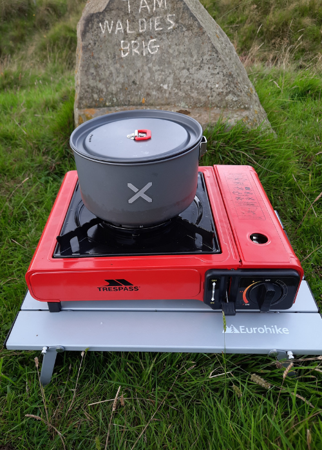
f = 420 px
* **viewer distance to the pot lid:** 20.4 inches.
* **the grey pot body at (142, 189)–the point at (172, 184) distance:** 1.5 inches.
* **the red stove body at (182, 275) depth estimate:** 21.2 inches.
* **measured depth of the black stove top:** 22.8 inches.
* **the aluminium pot camera range:** 18.8 inches.
* **estimated depth of the grey pot body at (142, 189):** 19.6 inches.
